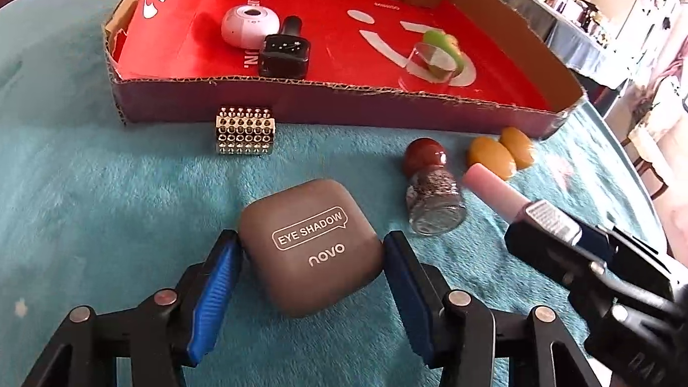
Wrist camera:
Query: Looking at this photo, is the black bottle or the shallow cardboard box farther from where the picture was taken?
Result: The black bottle
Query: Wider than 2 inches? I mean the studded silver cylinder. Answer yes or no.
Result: No
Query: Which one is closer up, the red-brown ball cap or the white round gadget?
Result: The red-brown ball cap
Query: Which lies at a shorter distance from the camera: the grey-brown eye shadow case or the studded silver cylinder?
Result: The grey-brown eye shadow case
